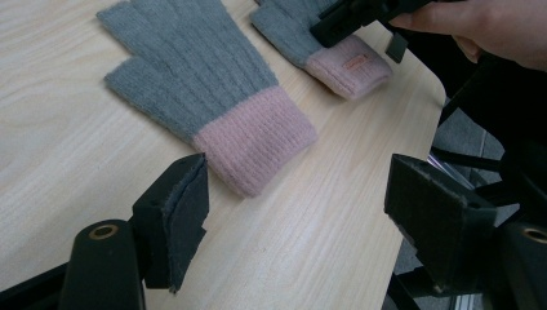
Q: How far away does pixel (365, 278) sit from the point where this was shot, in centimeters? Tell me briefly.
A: The camera is 19.7 centimetres from pixel (365, 278).
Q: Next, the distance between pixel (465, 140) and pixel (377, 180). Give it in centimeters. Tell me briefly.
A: roughly 150.6 centimetres
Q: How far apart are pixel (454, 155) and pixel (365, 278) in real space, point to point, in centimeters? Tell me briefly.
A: Roughly 127.6 centimetres.
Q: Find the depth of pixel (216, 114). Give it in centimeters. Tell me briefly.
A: 17.9 centimetres from the camera.
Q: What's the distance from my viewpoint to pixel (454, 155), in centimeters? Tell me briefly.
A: Pixel (454, 155) sits about 123.4 centimetres away.
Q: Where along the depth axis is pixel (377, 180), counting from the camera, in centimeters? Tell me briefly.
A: 23.5 centimetres from the camera.
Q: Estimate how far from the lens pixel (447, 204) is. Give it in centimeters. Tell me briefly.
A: The depth is 7.3 centimetres.
